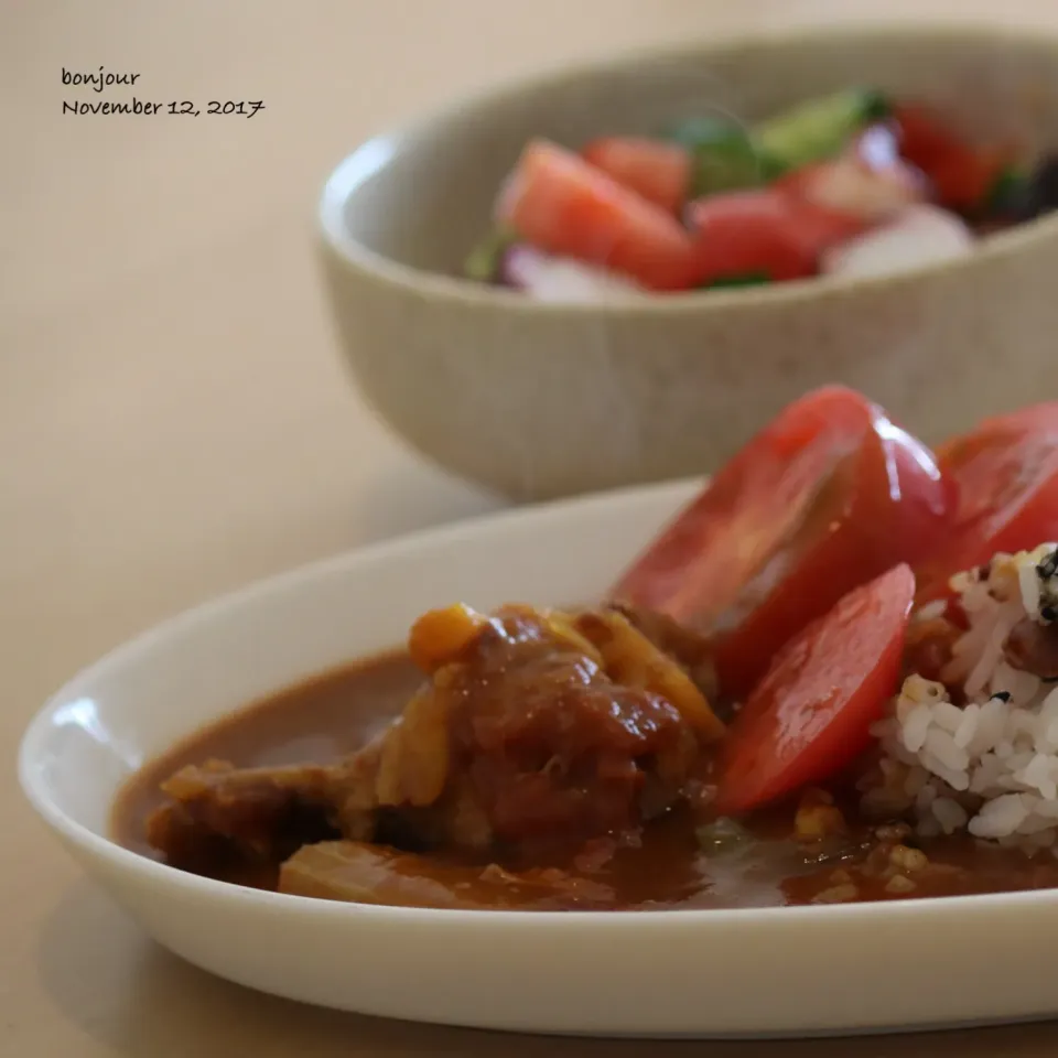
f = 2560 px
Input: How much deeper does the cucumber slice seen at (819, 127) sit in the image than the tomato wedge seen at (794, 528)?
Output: By about 6.0 inches.
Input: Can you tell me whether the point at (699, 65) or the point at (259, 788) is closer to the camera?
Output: The closer one is the point at (259, 788).
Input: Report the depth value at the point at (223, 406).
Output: Roughly 23.6 inches.
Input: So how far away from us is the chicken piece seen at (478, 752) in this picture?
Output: Approximately 14.4 inches.
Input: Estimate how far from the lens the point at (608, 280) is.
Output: Estimated at 20.3 inches.
